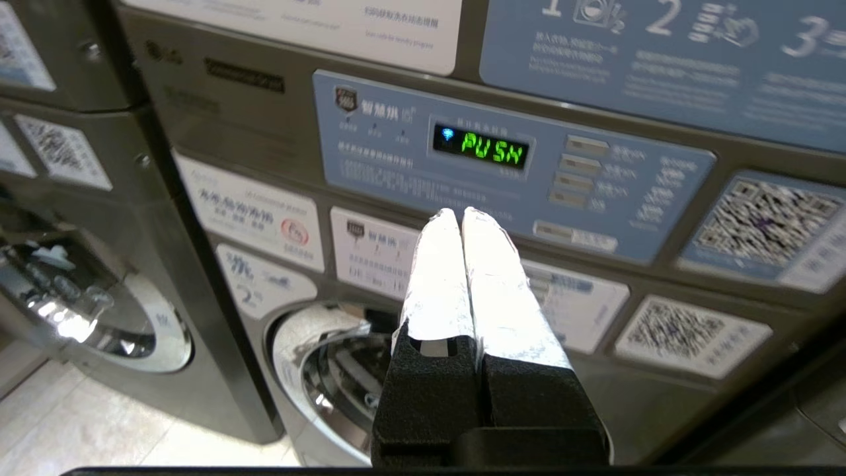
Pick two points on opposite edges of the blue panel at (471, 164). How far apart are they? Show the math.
Real span: about 27.8 cm
Opposite edges: (320, 133), (684, 209)
Apparent span = sqrt((684 - 320)^2 + (209 - 133)^2) = 372 px
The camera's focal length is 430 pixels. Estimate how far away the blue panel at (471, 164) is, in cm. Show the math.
Distance = focal length * real span / apparent span = 430 * 27.8 / 372 = 32.1 cm
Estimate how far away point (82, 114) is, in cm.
47.3
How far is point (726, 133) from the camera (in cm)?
25.6
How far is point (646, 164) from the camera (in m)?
0.282
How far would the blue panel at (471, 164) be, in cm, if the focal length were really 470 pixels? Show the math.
Distance = focal length * real span / apparent span = 470 * 27.8 / 372 = 35.1 cm
